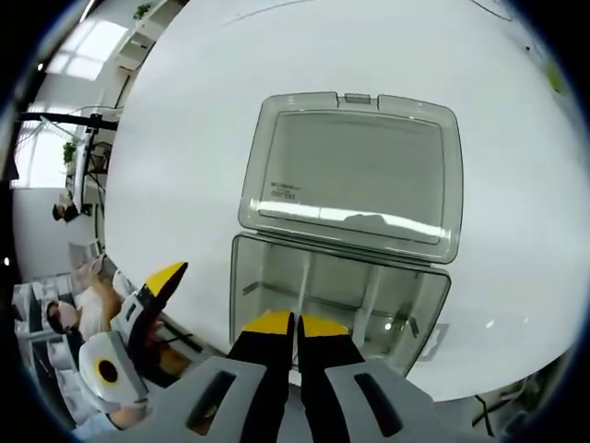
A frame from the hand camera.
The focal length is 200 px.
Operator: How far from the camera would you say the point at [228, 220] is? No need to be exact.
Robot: ~20 cm
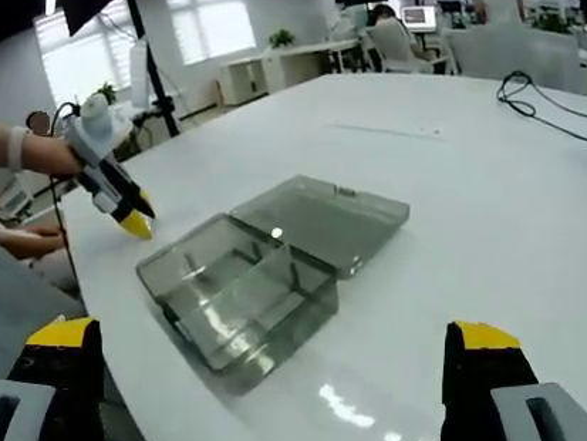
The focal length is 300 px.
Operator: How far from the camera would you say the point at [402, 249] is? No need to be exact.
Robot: ~29 cm
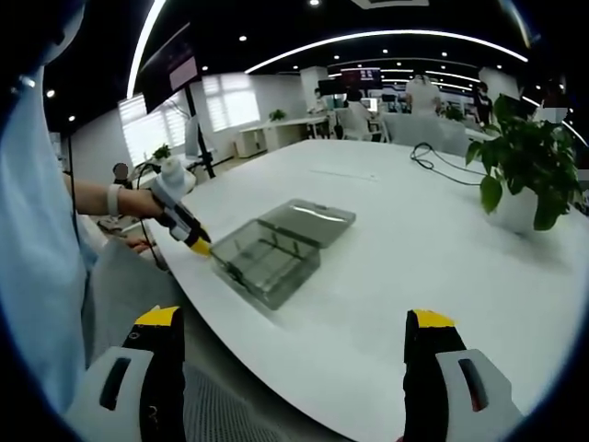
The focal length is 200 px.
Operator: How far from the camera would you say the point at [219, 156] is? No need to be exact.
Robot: ~460 cm
